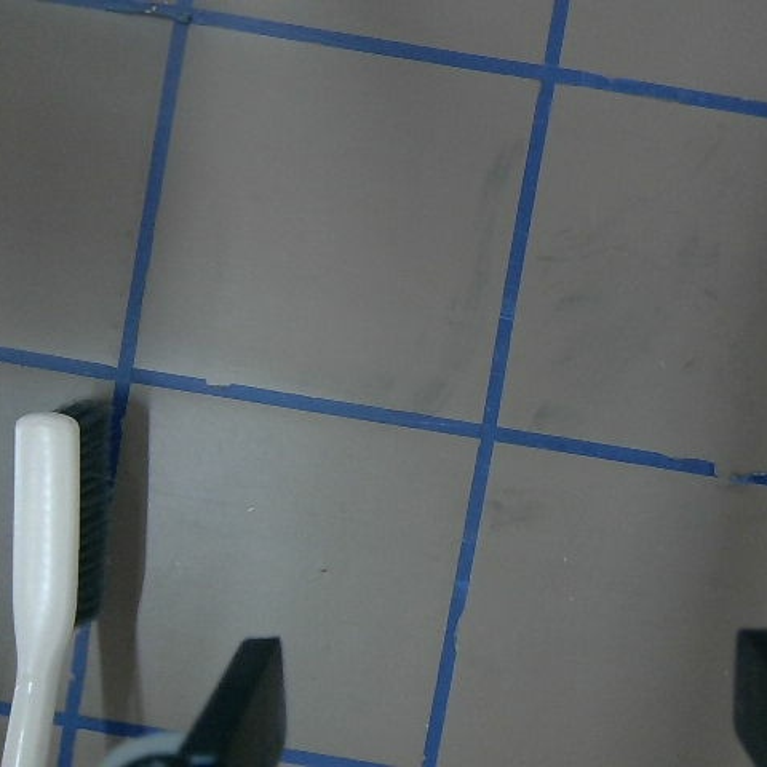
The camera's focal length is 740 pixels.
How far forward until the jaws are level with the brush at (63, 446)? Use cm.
27.7
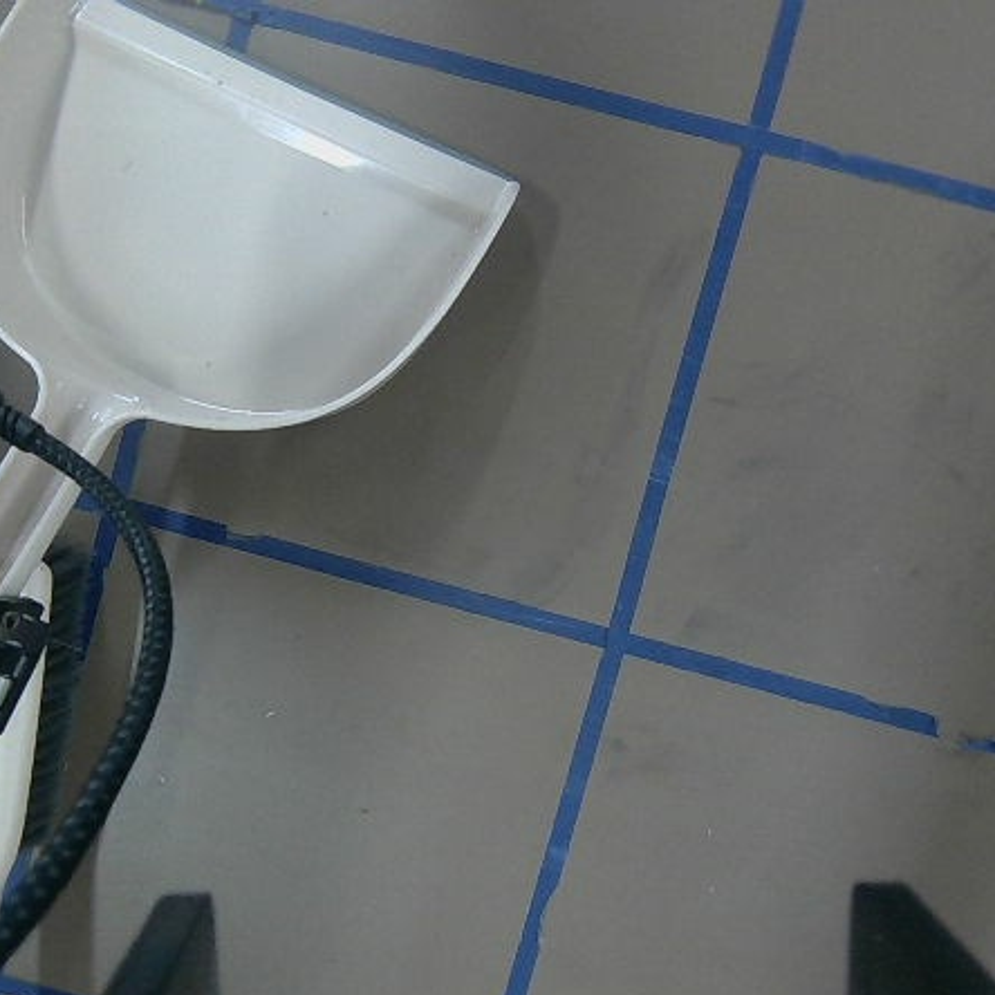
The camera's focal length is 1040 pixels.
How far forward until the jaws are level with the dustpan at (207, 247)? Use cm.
33.6
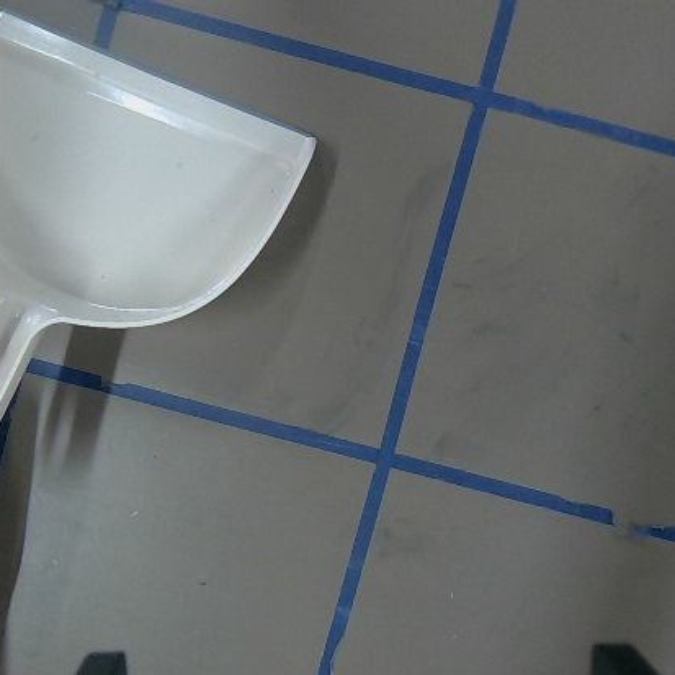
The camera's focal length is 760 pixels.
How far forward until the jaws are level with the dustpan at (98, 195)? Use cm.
33.5
